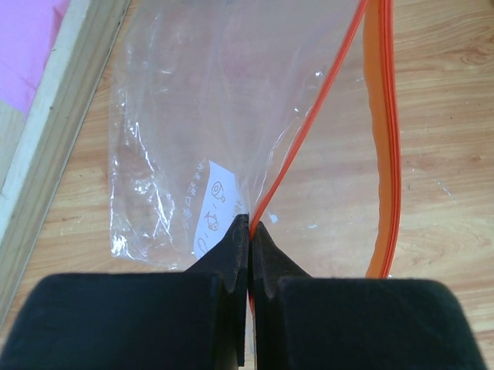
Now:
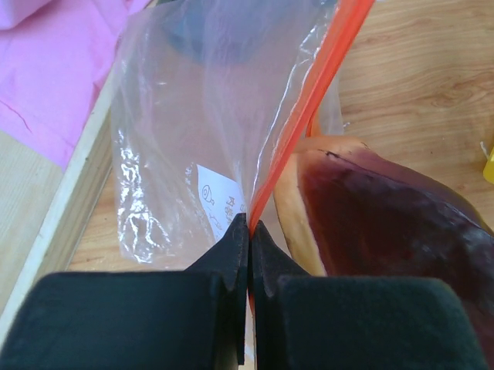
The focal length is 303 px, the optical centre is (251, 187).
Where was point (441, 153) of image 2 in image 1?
[462, 118]
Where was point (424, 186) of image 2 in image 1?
moved
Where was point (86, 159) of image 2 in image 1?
[51, 108]
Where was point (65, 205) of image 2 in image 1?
[29, 162]
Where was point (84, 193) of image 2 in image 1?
[52, 147]
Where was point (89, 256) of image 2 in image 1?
[65, 215]
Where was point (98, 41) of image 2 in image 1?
out of view
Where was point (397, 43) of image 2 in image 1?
out of view
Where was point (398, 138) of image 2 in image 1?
[417, 99]
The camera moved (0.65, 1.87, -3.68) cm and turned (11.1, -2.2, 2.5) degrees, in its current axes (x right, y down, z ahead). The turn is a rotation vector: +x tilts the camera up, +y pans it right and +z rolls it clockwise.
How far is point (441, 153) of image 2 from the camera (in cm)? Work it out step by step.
Match in image 1: (462, 118)
Lens distortion: small
Corrected for the turn = (462, 118) rotated by (-11.1, 2.2, -2.5) degrees = (472, 167)
Shift in x = 472 − 441 = 31 px
Pixels from centre = 472 − 251 = 221 px
Depth = (focal length × move right − pixels from centre × move ahead) ÷ shift = (303 × 0.65 − 221 × (-3.68)) ÷ 31 = (196.95 − (-813.28)) ÷ 31 = 1010.23 ÷ 31 = 32.6 cm
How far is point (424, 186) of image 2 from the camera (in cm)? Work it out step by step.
Match in image 1: it moved, so can't triangulate
Estimated depth ≈ 10.1 cm
